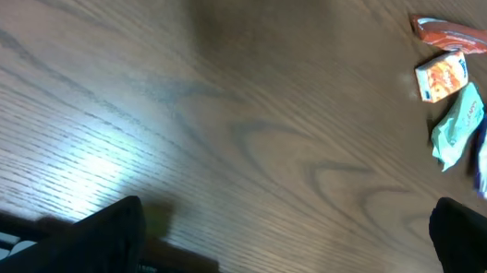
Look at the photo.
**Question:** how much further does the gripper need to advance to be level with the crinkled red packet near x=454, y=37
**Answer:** 348 millimetres

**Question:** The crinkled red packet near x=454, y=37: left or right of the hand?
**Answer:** right

